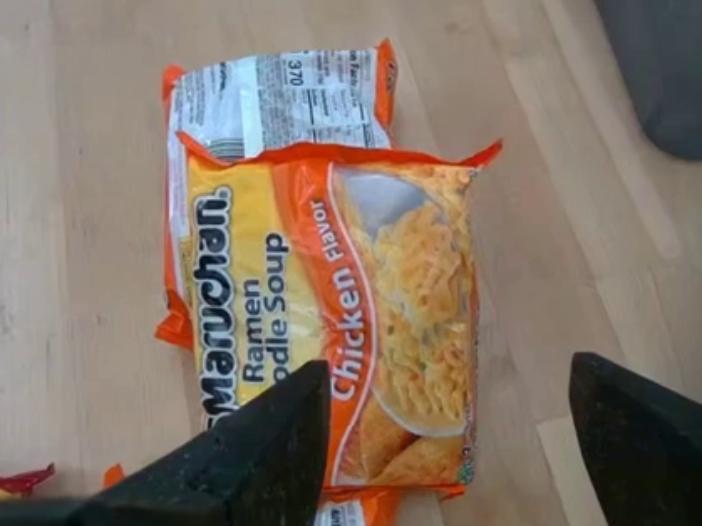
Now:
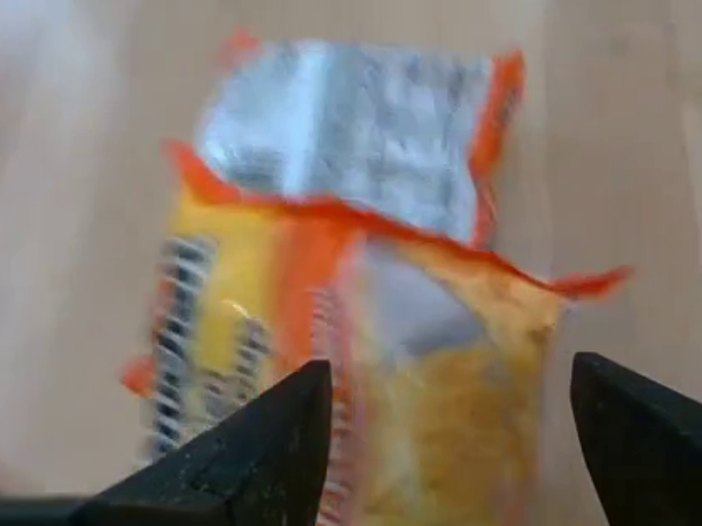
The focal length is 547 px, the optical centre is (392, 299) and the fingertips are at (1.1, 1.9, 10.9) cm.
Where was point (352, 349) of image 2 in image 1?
[347, 233]
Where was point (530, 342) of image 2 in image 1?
[456, 195]
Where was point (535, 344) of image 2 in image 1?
[459, 195]
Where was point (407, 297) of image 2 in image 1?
[373, 190]
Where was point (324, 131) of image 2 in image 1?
[270, 116]
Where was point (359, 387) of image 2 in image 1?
[357, 254]
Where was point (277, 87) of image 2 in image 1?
[223, 94]
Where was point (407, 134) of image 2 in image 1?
[329, 106]
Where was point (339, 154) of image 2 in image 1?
[286, 130]
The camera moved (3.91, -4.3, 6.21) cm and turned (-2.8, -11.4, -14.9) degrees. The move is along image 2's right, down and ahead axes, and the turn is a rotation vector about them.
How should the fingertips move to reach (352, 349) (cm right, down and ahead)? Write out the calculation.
Match in image 1: (347, 233)
Lens distortion: small
Corrected for the turn = (347, 233) rotated by (2.8, 11.4, 14.9) degrees = (477, 210)
Parallax in y = 210 - 349 = -139 px
Pixels from centre = 210 - 299 = -89 px
Depth = (focal length × move down - pixels from centre × move ahead) / parallax = (547 × (-4.3) - (-89) × 6.21) / (-139) = (-2352.1 - (-552.69)) / (-139) = -1799.41 / (-139) = 12.9 cm
Right of the camera = (x - centre x) × depth / focal length = (352 - 392) × 12.9 / 547 = -0.9 cm
Down from the camera = (y - centre y) × depth / focal length = (349 - 299) × 12.9 / 547 = 1.2 cm
Offset = (right, down, depth) - fingertips = (-0.9, 1.2, 12.9) - (1.1, 1.9, 10.9) = (-2.0, -0.7, 2.0) cm
Would closing now pinch that exact spot? no
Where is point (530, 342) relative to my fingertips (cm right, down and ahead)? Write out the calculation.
Match in image 1: (456, 195)
Lens distortion: small
Corrected for the turn = (456, 195) rotated by (2.8, 11.4, 14.9) degrees = (601, 197)
Parallax in y = 197 - 342 = -145 px
Pixels from centre = 197 - 299 = -102 px
Depth = (focal length × move down - pixels from centre × move ahead) / parallax = (547 × (-4.3) - (-102) × 6.21) / (-145) = (-2352.1 - (-633.42)) / (-145) = -1718.68 / (-145) = 11.9 cm
Right of the camera = (x - centre x) × depth / focal length = (530 - 392) × 11.9 / 547 = 3.0 cm
Down from the camera = (y - centre y) × depth / focal length = (342 - 299) × 11.9 / 547 = 0.9 cm
Offset = (right, down, depth) - fingertips = (3.0, 0.9, 11.9) - (1.1, 1.9, 10.9) = (1.9, -1.0, 1.0) cm
Would closing now pinch that exact spot? maybe
